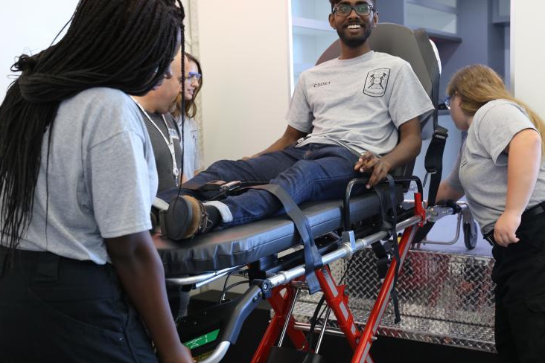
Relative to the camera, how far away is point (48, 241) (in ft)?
4.51

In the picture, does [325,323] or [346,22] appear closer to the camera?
[325,323]

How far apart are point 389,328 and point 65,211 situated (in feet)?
6.76

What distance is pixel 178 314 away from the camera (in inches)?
69.1

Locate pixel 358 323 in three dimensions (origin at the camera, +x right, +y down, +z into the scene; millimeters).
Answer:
(438, 722, 3206)

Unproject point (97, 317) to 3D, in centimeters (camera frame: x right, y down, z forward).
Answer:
(-38, 29, 138)

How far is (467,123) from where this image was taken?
278 cm

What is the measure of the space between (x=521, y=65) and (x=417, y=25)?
517 centimetres

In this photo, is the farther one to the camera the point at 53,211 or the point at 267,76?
the point at 267,76

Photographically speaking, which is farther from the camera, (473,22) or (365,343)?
(473,22)

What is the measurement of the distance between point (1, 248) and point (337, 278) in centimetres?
232

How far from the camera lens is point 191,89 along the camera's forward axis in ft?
10.8

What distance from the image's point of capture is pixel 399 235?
9.48ft

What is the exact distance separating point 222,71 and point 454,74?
164 cm

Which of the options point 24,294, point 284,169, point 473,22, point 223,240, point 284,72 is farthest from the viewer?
point 473,22

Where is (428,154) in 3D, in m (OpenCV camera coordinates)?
(0.69, -0.12, 2.76)

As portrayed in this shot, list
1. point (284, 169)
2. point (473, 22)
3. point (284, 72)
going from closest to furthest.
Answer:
point (284, 169) → point (284, 72) → point (473, 22)

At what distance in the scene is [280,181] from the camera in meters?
2.23

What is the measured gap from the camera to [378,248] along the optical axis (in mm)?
2530

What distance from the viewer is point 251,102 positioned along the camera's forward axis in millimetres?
3878

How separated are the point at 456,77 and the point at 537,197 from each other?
66 cm

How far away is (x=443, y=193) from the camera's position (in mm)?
2975

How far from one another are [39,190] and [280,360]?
1.21 m
